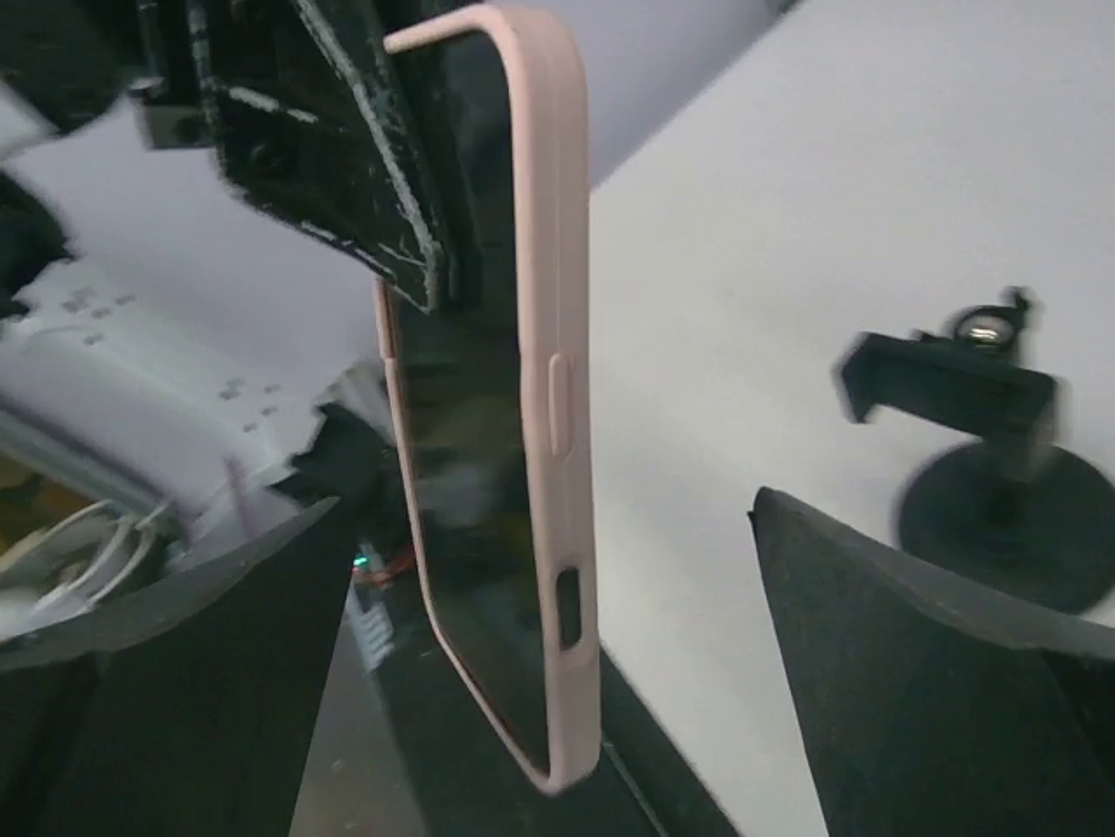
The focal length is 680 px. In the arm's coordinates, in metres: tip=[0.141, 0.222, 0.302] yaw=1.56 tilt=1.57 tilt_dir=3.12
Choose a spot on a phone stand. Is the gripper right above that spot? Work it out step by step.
Phone stand: at (1013, 513)
Spot straight below the gripper: (553, 508)
Error right in the image ~ 0.129 m
Error up in the image ~ 0.113 m
Image right, in the arm's axes = (cos(yaw), sin(yaw)) = (cos(1.56), sin(1.56)) = (0.011, 1.000)
Image up, in the arm's axes = (-sin(yaw), cos(yaw)) = (-1.000, 0.011)
Move = error right * image right + error up * image up = 0.129 * (0.011, 1.000) + 0.113 * (-1.000, 0.011) = (-0.112, 0.130) m
Goal = tip + move = (0.141, 0.222) + (-0.112, 0.130) = (0.029, 0.352) m
Length of the move = sqrt((-0.112)**2 + 0.130**2) = 0.172 m
Lined up (within 0.02 m)? 0.172 >= 0.02, so no
